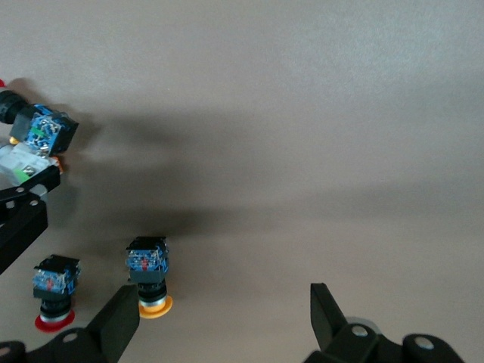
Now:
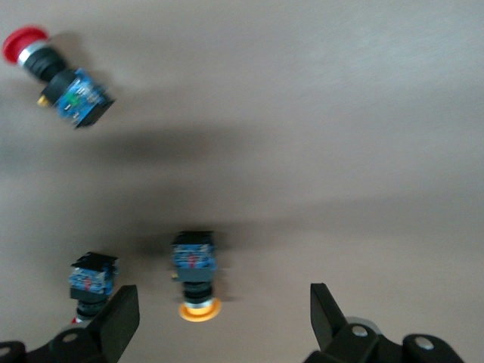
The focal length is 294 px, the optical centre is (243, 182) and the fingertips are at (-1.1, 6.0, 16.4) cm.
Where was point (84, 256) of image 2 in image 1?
[47, 259]
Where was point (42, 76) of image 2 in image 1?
[7, 118]
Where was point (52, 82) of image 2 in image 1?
[16, 121]
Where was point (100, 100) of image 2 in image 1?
[63, 126]
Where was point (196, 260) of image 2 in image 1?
[148, 264]
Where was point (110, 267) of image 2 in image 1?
[72, 268]
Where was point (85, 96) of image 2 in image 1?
[48, 125]
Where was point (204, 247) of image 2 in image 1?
[155, 252]
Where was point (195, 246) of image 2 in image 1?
[147, 252]
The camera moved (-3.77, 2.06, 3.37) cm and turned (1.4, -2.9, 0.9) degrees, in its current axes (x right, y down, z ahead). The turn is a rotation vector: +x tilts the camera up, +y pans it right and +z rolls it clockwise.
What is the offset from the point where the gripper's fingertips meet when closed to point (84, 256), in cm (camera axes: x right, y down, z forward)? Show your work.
Match in image 1: (47, 259)
Lens distortion: small, but the point shifts too little to triangulate reliably
Estimated depth ≈ 29.6 cm
Right of the camera ≈ -16.2 cm
Down from the camera ≈ 7.5 cm
Offset = (right, down, depth) - fingertips = (-16.2, 7.5, 29.6) - (-1.1, 6.0, 16.4) = (-15.1, 1.5, 13.2) cm
Between the fingers? no
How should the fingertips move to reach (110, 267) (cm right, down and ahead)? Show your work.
Match in image 1: (72, 268)
Lens distortion: small, but the point shifts too little to triangulate reliably
Estimated depth ≈ 29.1 cm
Right of the camera ≈ -13.4 cm
Down from the camera ≈ 8.5 cm
Offset = (right, down, depth) - fingertips = (-13.4, 8.5, 29.1) - (-1.1, 6.0, 16.4) = (-12.3, 2.5, 12.7) cm
Between the fingers? no
